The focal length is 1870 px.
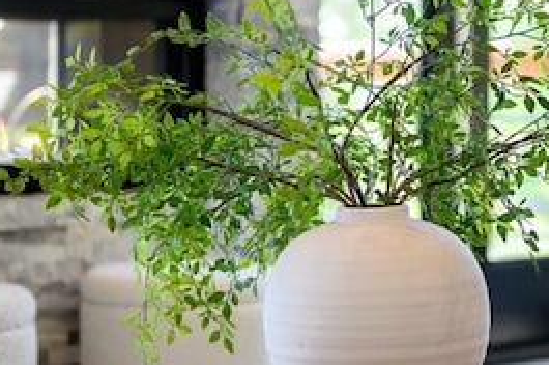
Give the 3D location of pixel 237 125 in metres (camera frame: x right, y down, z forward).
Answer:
(-0.05, -0.07, 2.30)

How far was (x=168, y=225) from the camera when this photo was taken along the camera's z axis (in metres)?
2.22

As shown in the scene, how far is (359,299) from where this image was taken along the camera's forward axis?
6.84 ft

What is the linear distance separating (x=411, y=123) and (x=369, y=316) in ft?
1.06

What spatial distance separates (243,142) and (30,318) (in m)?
1.43

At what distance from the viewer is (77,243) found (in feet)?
13.5

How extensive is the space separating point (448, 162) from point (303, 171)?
0.18 meters

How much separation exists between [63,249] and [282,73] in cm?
206

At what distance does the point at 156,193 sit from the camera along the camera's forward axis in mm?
2208

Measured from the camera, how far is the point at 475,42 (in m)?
2.31

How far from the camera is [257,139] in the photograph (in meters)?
2.30

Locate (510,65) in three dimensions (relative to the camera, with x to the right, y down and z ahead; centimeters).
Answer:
(29, -15, 232)

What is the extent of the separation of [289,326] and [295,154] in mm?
232

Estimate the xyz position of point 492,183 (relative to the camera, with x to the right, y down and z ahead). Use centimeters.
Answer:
(27, 0, 230)

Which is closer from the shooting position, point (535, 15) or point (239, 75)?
point (535, 15)

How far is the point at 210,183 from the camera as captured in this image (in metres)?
2.24

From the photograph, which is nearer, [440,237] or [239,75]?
[440,237]

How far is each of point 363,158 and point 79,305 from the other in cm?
195

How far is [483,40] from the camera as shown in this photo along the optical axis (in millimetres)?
2292

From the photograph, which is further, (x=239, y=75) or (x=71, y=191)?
(x=239, y=75)

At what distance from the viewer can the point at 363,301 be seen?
81.9 inches
